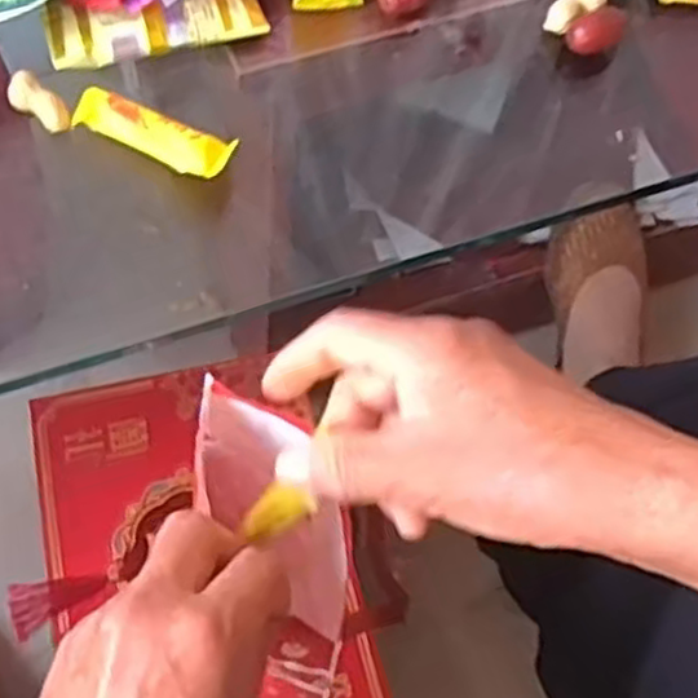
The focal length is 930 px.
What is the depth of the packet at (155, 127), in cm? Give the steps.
Edge pixels: (76, 106), (228, 163)
Real size ≈ 7.2 cm
Size in the image = sqrt((228 - 76)^2 + (163 - 106)^2) = 162 px
Distance = focal length * real size / size in the image = 930 * 7.2 / 162 = 41.3 cm
